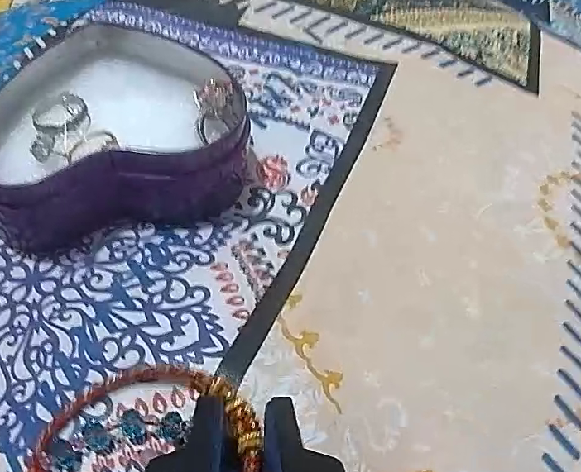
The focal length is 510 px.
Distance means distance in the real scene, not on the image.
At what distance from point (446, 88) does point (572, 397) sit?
0.154 metres

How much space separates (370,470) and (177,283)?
8.1 cm

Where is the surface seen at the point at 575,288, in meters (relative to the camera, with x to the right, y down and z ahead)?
(0.109, 0.017, 0.172)

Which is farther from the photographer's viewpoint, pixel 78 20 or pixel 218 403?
pixel 78 20

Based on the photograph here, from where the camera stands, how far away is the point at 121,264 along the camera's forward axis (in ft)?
0.531

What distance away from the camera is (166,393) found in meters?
0.128

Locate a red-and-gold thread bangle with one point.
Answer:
[119, 396]

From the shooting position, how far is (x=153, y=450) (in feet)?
0.384

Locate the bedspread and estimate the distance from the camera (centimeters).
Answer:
(458,280), 17.0 centimeters

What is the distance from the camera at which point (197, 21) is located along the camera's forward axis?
255 mm

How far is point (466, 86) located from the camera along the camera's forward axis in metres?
0.239

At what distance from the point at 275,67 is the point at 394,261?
119 millimetres

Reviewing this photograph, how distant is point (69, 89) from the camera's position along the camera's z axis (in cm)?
18.8

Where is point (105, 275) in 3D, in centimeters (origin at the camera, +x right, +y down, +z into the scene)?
(-6.0, 1.2, 15.8)

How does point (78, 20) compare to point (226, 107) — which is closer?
point (226, 107)

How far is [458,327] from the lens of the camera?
0.158 m

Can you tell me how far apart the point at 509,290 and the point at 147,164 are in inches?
5.12

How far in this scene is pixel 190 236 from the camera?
174mm

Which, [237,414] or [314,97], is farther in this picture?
[314,97]
